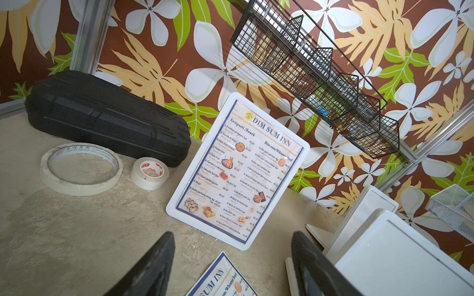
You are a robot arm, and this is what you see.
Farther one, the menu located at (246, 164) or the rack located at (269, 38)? The rack.
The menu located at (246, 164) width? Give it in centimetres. 14.1cm.
